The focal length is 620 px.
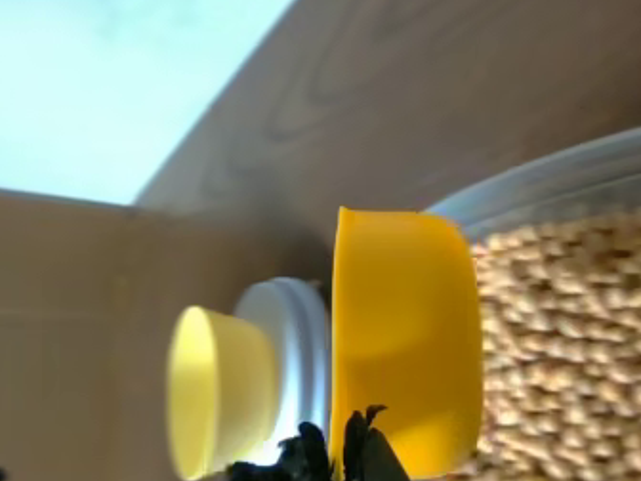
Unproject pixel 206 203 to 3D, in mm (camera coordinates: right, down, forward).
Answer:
(-136, -44, 745)

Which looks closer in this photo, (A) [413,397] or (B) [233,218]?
(A) [413,397]

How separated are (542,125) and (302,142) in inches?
10.35

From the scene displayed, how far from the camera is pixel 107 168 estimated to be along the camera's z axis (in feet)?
3.317

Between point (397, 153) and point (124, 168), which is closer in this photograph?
point (397, 153)

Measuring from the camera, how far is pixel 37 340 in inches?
43.38

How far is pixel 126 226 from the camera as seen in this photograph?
121.3 cm

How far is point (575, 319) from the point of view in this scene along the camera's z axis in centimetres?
18.9

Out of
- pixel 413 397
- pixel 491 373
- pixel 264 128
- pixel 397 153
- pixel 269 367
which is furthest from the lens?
pixel 264 128

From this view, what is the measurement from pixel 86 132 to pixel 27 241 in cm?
37.2

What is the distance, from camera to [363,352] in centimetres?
12.4

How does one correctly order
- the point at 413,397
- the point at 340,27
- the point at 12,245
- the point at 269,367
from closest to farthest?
the point at 413,397 → the point at 269,367 → the point at 340,27 → the point at 12,245

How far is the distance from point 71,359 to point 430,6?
3.208ft

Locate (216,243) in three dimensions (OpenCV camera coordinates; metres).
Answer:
(-0.115, 0.004, 0.689)

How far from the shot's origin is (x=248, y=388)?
0.394 meters

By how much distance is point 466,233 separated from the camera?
22.5 cm

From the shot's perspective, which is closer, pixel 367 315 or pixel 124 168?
pixel 367 315

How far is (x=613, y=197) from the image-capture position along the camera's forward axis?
0.177 metres

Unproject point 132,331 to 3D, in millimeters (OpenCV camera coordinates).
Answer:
(-321, 155, 1053)

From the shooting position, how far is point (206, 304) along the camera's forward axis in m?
0.700

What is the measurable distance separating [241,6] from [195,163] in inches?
10.86

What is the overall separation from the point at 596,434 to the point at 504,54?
198 mm

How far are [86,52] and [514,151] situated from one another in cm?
52.3
